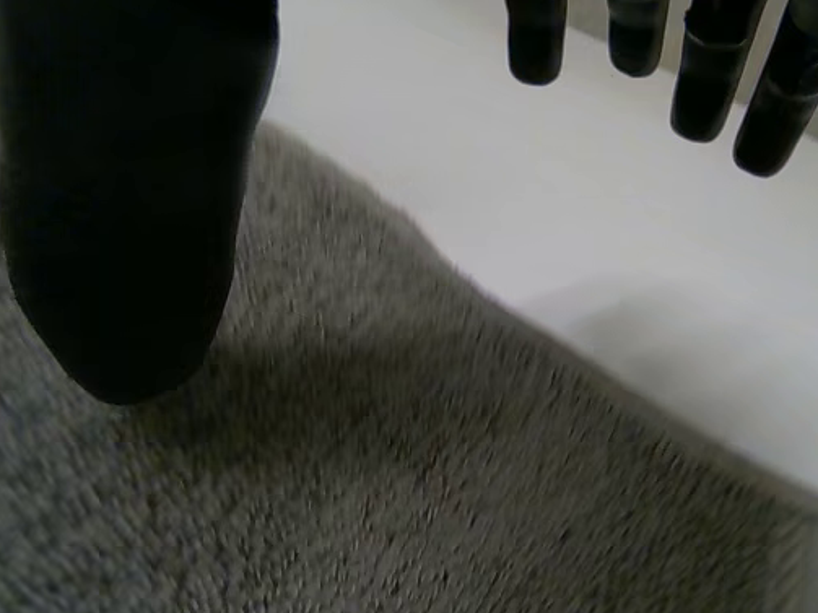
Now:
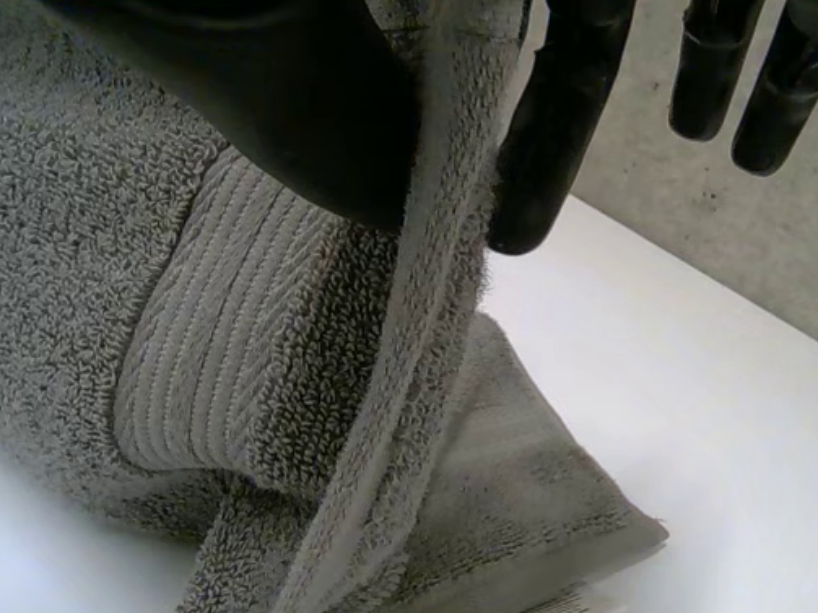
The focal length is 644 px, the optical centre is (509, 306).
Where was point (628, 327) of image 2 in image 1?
out of view
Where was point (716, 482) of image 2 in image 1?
out of view
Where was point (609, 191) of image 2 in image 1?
out of view
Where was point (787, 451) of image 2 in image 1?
out of view
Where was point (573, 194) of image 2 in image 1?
[814, 136]
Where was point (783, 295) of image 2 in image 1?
out of view
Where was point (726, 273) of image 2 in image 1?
out of view
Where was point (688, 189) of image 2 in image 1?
out of view
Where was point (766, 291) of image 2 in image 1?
out of view
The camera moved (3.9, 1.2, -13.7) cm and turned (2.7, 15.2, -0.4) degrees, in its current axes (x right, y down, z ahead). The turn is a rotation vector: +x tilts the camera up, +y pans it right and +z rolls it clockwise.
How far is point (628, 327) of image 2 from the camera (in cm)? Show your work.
Match in image 1: out of view, so can't triangulate
Depth: about 55.7 cm
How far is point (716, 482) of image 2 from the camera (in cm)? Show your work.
Match in image 1: out of view, so can't triangulate
Depth: about 43.4 cm
